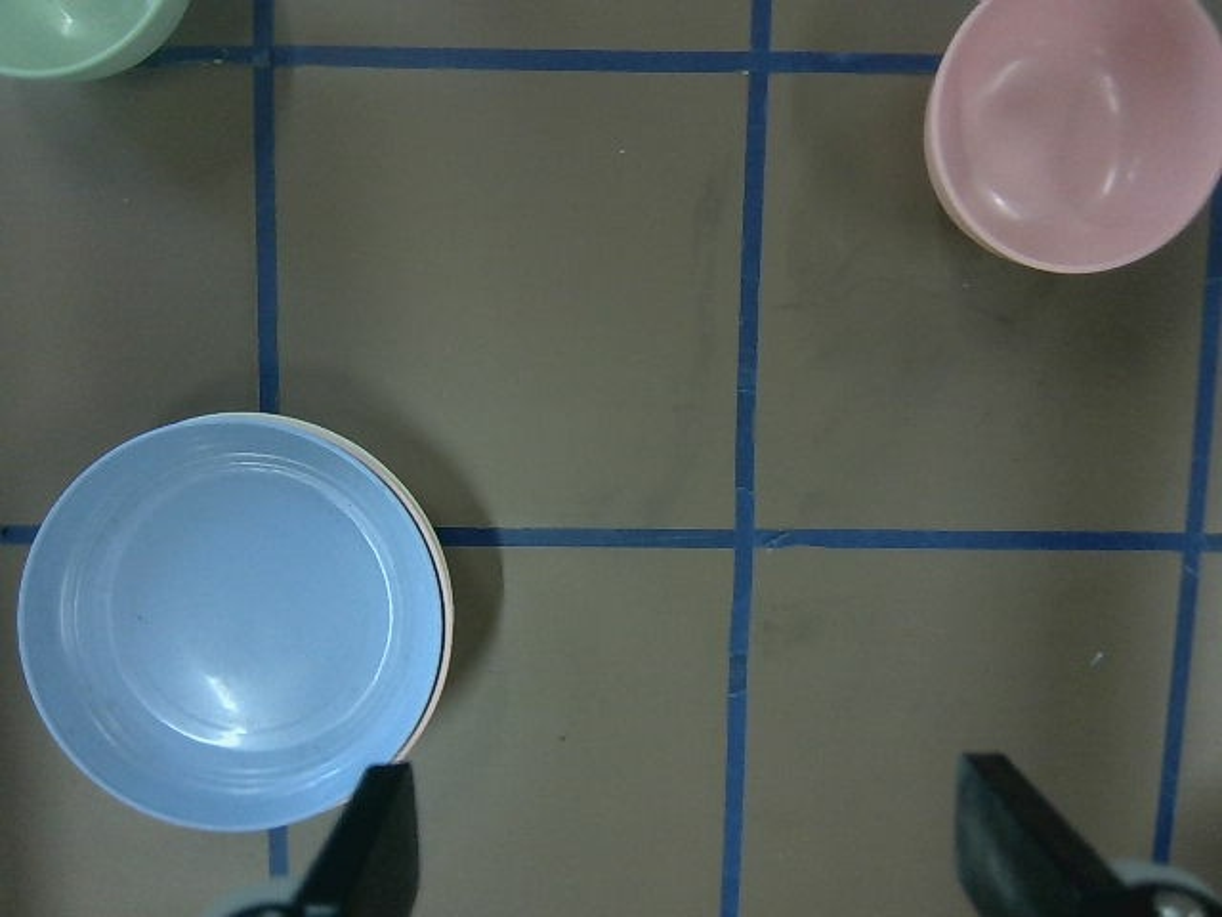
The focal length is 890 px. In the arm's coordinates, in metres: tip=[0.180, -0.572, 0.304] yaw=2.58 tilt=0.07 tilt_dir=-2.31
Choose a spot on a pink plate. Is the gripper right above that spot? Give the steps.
Pink plate: pixel (1075, 113)
Spot straight below the gripper: (633, 544)
Offset right in the image ≈ 0.221 m
Offset up in the image ≈ 0.211 m
Image right, in the arm's axes = (cos(yaw), sin(yaw)) = (cos(2.58), sin(2.58)) = (-0.846, 0.533)
Image up, in the arm's axes = (-sin(yaw), cos(yaw)) = (-0.533, -0.846)
Move = offset right · image right + offset up · image up = 0.221 · (-0.846, 0.533) + 0.211 · (-0.533, -0.846) = (-0.299, -0.061) m
New position = tip + move = (0.180, -0.572) + (-0.299, -0.061) = (-0.119, -0.633) m
Length of the move = √((-0.299)² + (-0.061)²) = 0.305 m
Lined up (within 0.02 m)? 0.305 ≥ 0.02, so no
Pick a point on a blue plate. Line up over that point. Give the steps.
Blue plate: pixel (235, 597)
Spot straight below the gripper: (633, 544)
Offset right in the image ≈ -0.208 m
Offset up in the image ≈ -0.023 m
Image right, in the arm's axes = (cos(yaw), sin(yaw)) = (cos(2.58), sin(2.58)) = (-0.846, 0.533)
Image up, in the arm's axes = (-sin(yaw), cos(yaw)) = (-0.533, -0.846)
Move = offset right · image right + offset up · image up = -0.208 · (-0.846, 0.533) + (-0.023) · (-0.533, -0.846) = (0.188, -0.091) m
New position = tip + move = (0.180, -0.572) + (0.188, -0.091) = (0.368, -0.663) m
Length of the move = √(0.188² + (-0.091)²) = 0.209 m
Already lined up (within 0.02 m)? 0.209 ≥ 0.02, so no
